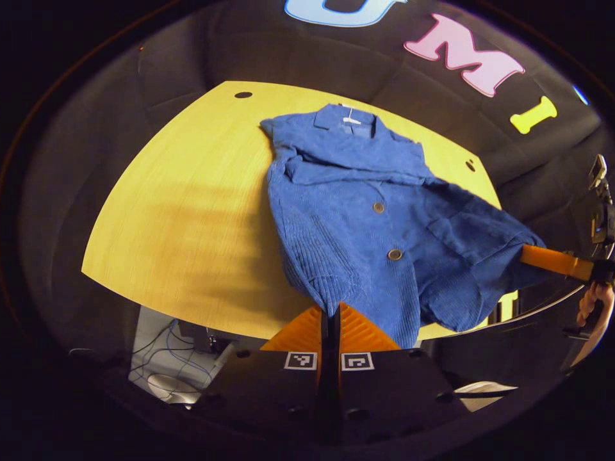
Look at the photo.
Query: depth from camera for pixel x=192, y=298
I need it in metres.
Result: 0.280 metres
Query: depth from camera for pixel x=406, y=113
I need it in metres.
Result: 0.568 metres
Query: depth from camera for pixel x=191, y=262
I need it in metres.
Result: 0.305 metres
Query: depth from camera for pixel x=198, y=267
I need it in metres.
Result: 0.304 metres
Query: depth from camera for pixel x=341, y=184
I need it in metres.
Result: 0.376 metres
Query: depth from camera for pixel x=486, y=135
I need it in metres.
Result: 0.503 metres
